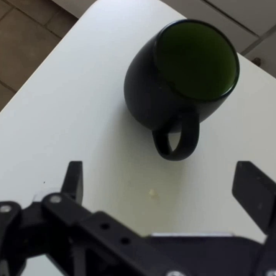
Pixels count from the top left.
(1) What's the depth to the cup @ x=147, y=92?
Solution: around 282 mm
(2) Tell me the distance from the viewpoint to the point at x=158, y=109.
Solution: around 288 mm
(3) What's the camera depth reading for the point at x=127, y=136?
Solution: around 347 mm
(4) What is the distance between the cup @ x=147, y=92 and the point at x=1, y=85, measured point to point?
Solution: around 926 mm
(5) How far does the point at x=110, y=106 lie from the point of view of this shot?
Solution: around 350 mm
